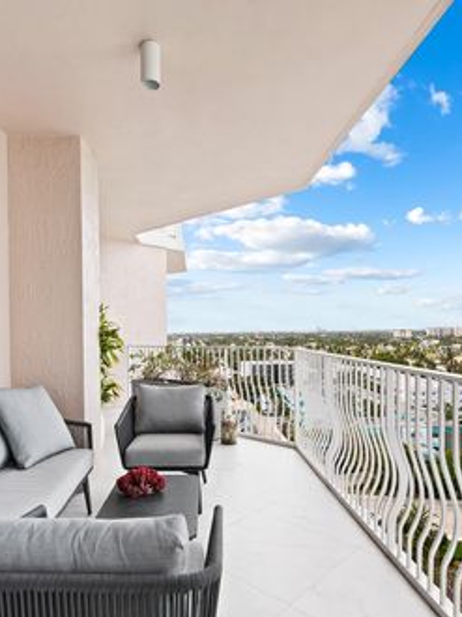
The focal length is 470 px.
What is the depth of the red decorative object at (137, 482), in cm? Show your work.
Endpoints: (116, 486), (165, 479)
Actual size ≈ 27.2 cm
Size in pixels = √((165 − 116)² + (486 − 479)²) = 49 px
Distance from the camera = focal length × actual size / size in pixels = 470 × 27.2 / 49 = 260.9 cm
